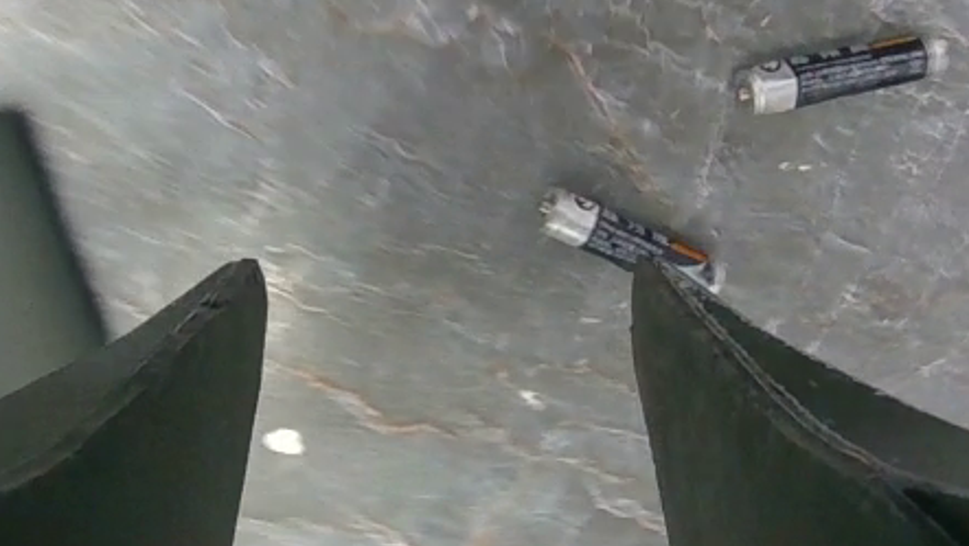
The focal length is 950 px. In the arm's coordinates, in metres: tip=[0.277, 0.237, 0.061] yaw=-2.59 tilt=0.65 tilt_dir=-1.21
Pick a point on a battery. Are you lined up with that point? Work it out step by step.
Battery: pixel (586, 226)
Where the gripper would land if lowered vertically: (417, 196)
Gap right in the image ~ 0.034 m
Gap up in the image ~ -0.006 m
Image right, in the arm's axes = (cos(yaw), sin(yaw)) = (cos(-2.59), sin(-2.59)) = (-0.852, -0.524)
Image up, in the arm's axes = (-sin(yaw), cos(yaw)) = (0.524, -0.852)
Move = gap right * image right + gap up * image up = 0.034 * (-0.852, -0.524) + (-0.006) * (0.524, -0.852) = (-0.032, -0.013) m
Target = tip + move = (0.277, 0.237) + (-0.032, -0.013) = (0.245, 0.224) m
Length of the move = sqrt((-0.032)**2 + (-0.013)**2) = 0.035 m
Lined up (within 0.02 m)? 0.035 >= 0.02, so no
